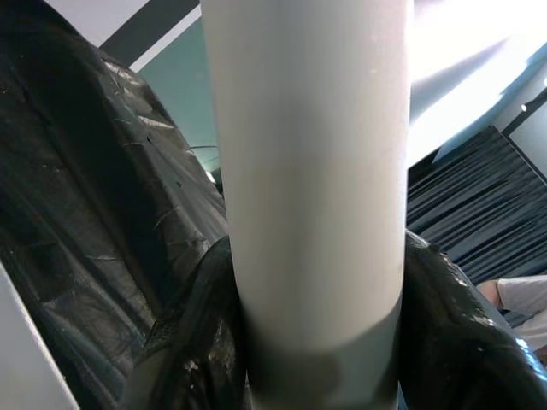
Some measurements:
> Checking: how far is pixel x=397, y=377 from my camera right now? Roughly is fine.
0.07 m
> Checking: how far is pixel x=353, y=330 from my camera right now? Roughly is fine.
0.06 m
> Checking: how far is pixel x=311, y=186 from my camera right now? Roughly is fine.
0.06 m
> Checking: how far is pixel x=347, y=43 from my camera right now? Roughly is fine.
0.05 m
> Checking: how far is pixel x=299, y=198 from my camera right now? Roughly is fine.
0.06 m
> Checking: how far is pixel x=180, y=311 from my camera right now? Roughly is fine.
0.06 m
